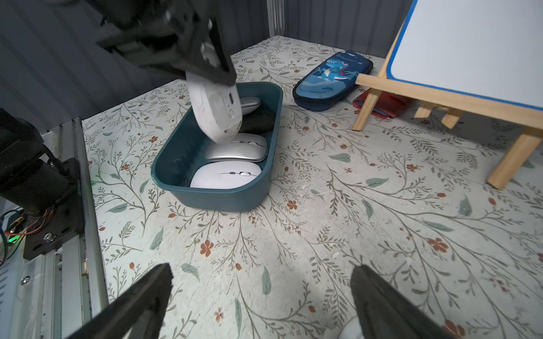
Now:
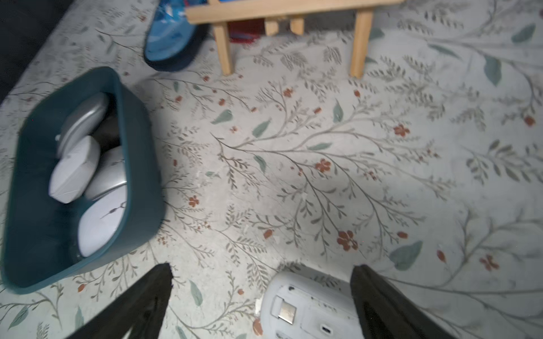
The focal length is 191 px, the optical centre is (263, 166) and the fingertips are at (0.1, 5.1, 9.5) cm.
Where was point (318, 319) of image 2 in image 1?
out of view
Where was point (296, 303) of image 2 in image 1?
out of view
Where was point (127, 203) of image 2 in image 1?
[257, 174]
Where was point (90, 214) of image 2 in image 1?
[208, 168]
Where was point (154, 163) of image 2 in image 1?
[272, 161]
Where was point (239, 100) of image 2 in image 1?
[361, 152]
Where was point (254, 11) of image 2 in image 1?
[420, 95]
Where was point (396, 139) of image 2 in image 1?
[540, 266]
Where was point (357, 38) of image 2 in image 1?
[512, 154]
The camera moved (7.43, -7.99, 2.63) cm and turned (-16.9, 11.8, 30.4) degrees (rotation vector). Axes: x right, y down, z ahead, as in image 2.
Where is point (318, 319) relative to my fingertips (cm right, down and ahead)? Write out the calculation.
Same point in image 1: out of view, so can't triangulate
Estimated depth: about 15.5 cm
Right of the camera: about 4.5 cm
Down from the camera: about 11.6 cm
From the fingertips = (right, down, depth) - fingertips = (4.5, 11.6, 15.5) - (0.1, 5.1, 9.5) = (4.4, 6.5, 6.0) cm
Would closing now pinch that exact spot? no
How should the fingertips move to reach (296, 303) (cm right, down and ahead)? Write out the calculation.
Same point in image 1: out of view, so can't triangulate
Estimated depth: about 16.2 cm
Right of the camera: about 2.9 cm
Down from the camera: about 10.9 cm
From the fingertips = (right, down, depth) - fingertips = (2.9, 10.9, 16.2) - (0.1, 5.1, 9.5) = (2.8, 5.8, 6.7) cm
Would closing now pinch that exact spot? no
